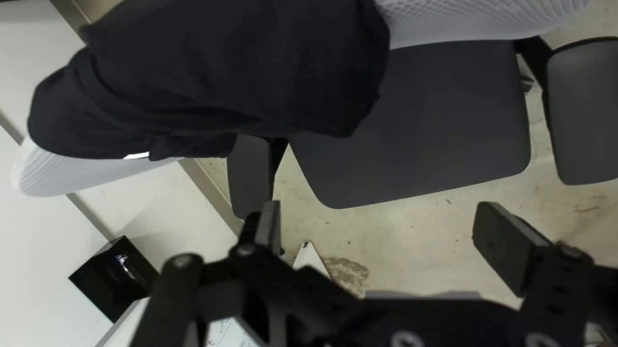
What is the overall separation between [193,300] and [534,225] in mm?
1612

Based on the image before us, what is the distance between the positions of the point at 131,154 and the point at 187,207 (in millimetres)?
1199

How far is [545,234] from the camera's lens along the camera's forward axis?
1408mm

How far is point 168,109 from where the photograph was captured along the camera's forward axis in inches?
7.97

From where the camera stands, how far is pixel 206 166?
1.566 m

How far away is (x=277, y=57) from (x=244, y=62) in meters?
0.016

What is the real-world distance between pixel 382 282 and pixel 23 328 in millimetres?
1426

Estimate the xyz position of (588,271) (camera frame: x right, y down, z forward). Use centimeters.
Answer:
(8.6, 3.0, 10.9)

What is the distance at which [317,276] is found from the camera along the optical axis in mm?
95

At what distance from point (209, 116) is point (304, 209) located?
149.4 centimetres

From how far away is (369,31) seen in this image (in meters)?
0.151

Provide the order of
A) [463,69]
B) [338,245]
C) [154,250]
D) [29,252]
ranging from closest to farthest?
[463,69] → [29,252] → [154,250] → [338,245]

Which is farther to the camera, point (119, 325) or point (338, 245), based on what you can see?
point (338, 245)

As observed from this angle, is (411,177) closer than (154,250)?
Yes

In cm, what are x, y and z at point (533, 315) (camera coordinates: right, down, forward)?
(5.1, 3.2, 8.0)

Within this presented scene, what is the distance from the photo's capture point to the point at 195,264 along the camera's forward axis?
0.105 m

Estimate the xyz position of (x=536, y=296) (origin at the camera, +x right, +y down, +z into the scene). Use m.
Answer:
(0.057, 0.031, 0.089)

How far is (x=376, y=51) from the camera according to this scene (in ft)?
0.516

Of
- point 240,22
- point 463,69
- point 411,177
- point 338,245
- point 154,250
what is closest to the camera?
point 240,22

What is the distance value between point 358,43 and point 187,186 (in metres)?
1.435

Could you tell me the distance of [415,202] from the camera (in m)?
1.514

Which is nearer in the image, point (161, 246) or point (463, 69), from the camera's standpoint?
point (463, 69)

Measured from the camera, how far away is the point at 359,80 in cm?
16.6
